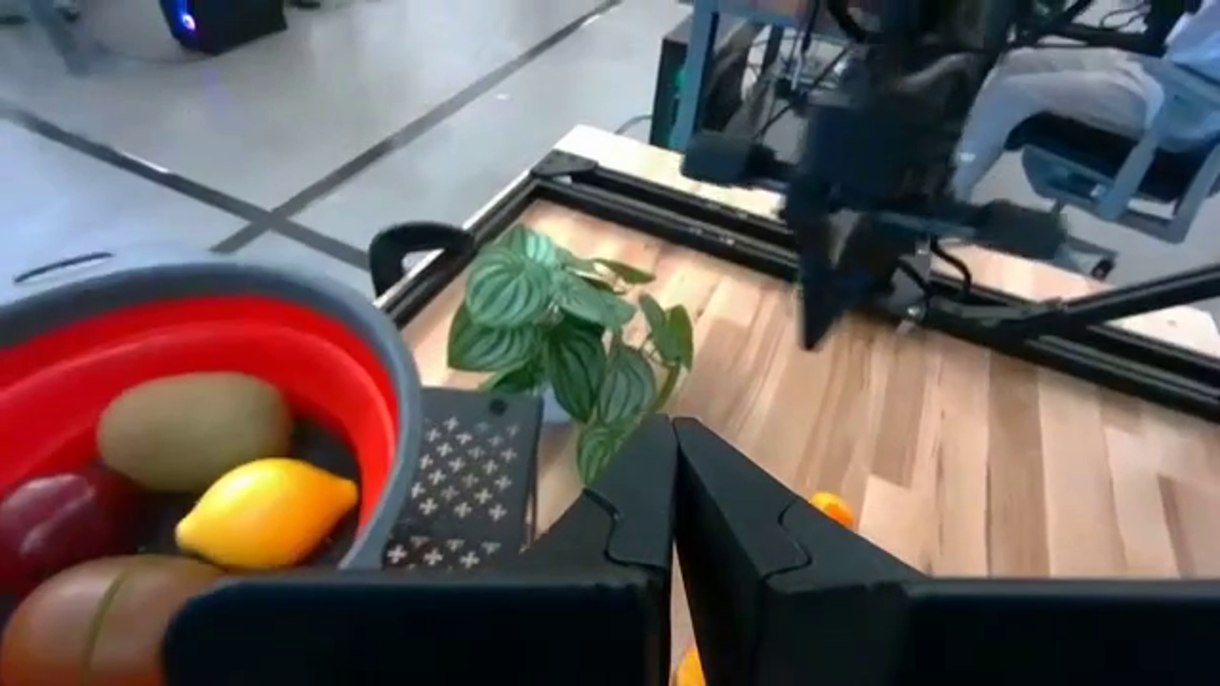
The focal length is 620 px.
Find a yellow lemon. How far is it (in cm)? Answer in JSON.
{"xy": [269, 511], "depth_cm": 23.1}
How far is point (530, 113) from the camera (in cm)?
267.6
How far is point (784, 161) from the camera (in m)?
0.340
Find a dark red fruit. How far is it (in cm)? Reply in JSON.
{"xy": [69, 511], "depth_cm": 22.4}
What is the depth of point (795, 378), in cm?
54.8
